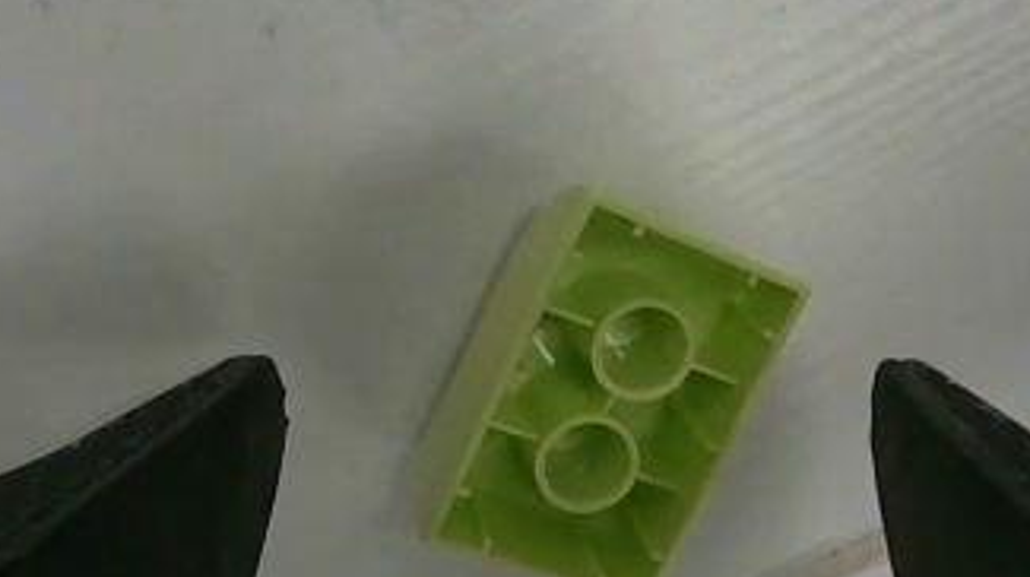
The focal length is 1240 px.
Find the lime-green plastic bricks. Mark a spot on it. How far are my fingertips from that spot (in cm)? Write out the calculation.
Where the fingertips would meet: pixel (593, 384), depth ≈ 14.9 cm
Lime-green plastic bricks: pixel (610, 397), depth ≈ 15.7 cm
Ahead = object depth - fingertip depth = 15.7 - 14.9 = 0.8 cm
Right of the fingertips ≈ 0.2 cm
Down from the fingertips ≈ 0.3 cm
Total distance = √(ahead² + right² + down²) = √(0.8² + 0.2² + 0.3²) = 0.9 cm
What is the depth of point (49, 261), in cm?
15.1
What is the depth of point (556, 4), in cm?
15.8
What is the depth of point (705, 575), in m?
0.187
